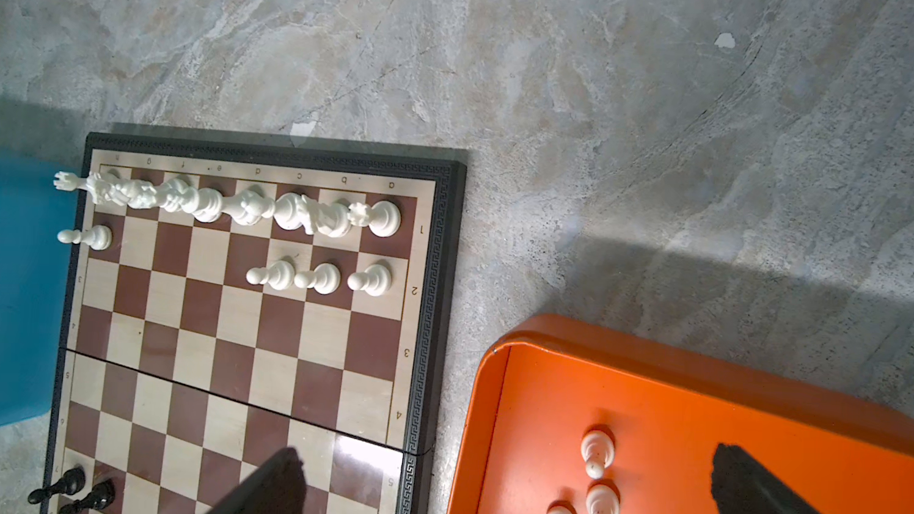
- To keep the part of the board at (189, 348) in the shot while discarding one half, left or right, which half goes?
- right
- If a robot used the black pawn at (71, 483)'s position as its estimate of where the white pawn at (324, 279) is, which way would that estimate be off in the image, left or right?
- left
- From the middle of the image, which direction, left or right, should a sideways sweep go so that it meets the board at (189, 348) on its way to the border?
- left
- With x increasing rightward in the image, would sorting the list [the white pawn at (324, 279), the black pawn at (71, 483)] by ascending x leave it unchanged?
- no
